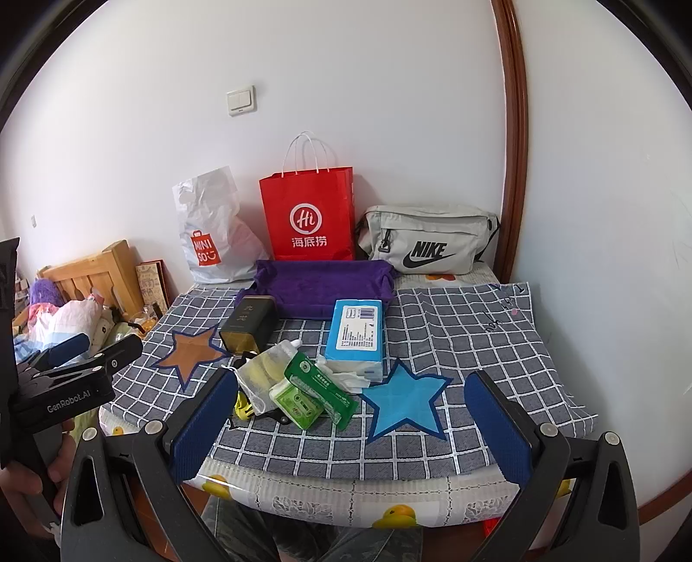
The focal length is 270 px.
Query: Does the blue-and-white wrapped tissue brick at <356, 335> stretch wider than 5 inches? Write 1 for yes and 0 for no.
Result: 0
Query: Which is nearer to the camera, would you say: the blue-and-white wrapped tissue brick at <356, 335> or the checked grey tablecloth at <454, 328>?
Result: the blue-and-white wrapped tissue brick
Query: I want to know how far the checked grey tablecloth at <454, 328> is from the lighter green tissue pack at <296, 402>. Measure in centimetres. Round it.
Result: 34 centimetres
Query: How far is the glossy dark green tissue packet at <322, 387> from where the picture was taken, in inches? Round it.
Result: 14 inches
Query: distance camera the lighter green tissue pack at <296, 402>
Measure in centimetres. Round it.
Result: 33 centimetres
